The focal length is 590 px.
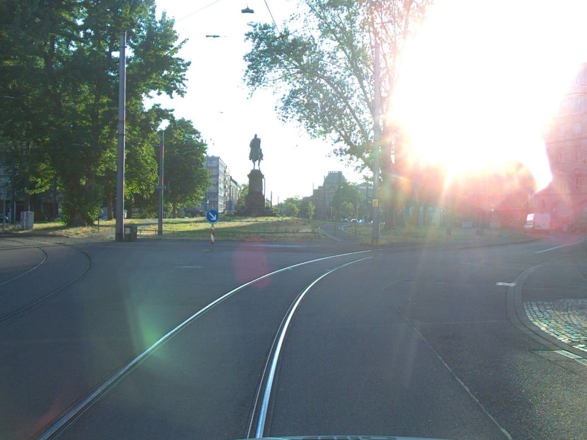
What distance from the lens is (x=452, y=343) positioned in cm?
753

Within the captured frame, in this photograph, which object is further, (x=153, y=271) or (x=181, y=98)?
(x=181, y=98)

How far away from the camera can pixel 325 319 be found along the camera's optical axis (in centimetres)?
911

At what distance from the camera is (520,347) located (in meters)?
7.39

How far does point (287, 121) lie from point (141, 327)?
35692 mm

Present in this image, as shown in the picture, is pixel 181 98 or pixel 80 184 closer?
pixel 80 184

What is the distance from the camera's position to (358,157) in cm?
4608

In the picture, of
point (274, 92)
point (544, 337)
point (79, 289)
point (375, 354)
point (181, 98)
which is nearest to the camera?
point (375, 354)

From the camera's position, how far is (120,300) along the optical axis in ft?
35.2

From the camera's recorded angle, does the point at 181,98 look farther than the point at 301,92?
Yes

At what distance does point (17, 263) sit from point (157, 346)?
13854 mm

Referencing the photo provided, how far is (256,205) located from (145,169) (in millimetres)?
18347

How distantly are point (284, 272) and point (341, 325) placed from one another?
845 cm

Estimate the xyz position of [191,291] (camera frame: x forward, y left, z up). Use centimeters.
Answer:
(1221, 208, -139)

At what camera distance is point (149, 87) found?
143 ft

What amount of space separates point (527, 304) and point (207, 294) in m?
6.19

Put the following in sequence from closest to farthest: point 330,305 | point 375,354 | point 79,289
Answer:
1. point 375,354
2. point 330,305
3. point 79,289

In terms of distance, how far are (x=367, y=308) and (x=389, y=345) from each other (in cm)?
312

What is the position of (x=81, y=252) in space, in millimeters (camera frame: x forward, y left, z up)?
(24615, 8642, -1267)

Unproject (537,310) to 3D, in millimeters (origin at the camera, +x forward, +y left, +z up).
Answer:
(10380, -4334, -1528)

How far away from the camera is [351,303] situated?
1077 cm

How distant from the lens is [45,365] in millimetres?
6125

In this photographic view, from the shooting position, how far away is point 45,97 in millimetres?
46251
